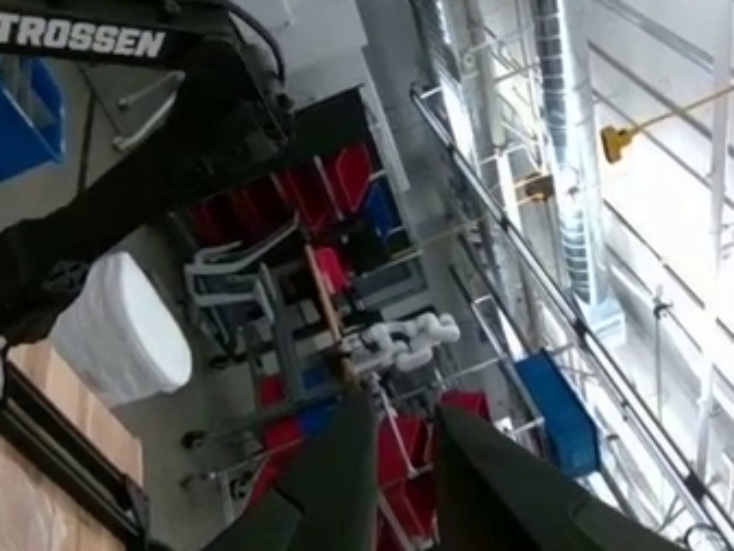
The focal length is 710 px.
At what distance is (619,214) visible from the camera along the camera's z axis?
4.854m

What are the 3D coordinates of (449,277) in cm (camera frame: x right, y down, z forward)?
(64.6, 2.3, 559.9)

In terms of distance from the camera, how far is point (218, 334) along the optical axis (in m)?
3.894

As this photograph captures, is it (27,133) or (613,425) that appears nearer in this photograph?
(27,133)

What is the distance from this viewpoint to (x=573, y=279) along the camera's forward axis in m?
5.248

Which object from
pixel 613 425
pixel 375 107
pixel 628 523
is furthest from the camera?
pixel 375 107

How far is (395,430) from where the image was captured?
10.911 ft

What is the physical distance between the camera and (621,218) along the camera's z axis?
4797 millimetres

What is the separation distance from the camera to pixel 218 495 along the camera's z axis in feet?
11.375

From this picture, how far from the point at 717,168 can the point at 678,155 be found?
369 millimetres

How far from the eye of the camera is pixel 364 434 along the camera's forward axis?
0.089 m

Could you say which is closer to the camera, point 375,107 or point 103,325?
point 103,325

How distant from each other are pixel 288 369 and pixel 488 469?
3.812 meters

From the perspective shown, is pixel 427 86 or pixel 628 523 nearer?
pixel 628 523

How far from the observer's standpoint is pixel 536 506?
0.230ft

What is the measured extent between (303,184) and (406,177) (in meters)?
1.166

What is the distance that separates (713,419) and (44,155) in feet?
13.778

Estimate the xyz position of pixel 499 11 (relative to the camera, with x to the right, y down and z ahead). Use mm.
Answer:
(888, -1771, 4844)

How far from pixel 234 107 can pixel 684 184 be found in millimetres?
3950

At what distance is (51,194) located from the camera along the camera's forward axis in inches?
127.44

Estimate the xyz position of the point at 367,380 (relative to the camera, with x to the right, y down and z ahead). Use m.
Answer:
(-0.005, 0.556, 3.708)

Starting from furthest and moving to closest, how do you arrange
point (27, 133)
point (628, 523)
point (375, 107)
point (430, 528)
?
point (375, 107) → point (430, 528) → point (27, 133) → point (628, 523)

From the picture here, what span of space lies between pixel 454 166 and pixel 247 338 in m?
2.297
